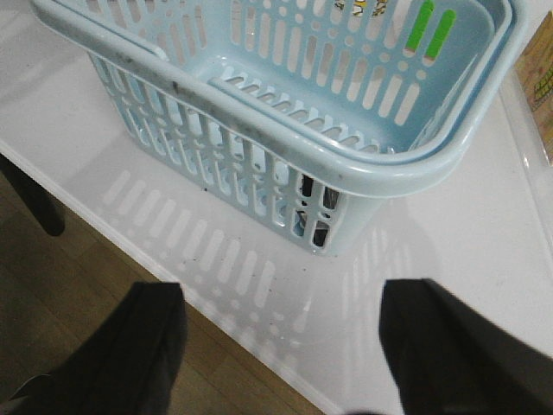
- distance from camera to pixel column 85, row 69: 49.7 centimeters
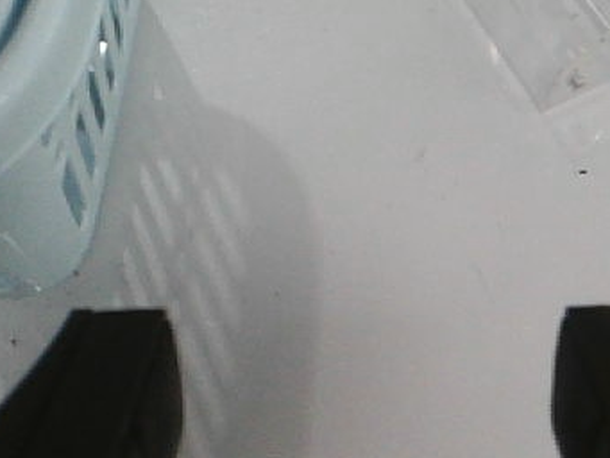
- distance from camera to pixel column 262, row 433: 34.0 centimeters
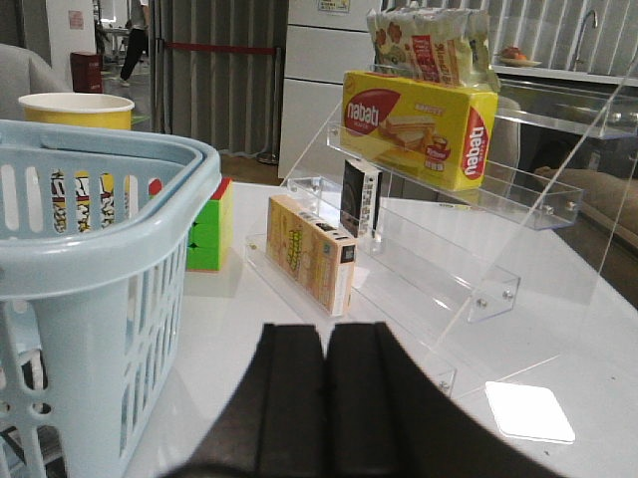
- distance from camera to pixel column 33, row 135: 38.5 centimeters
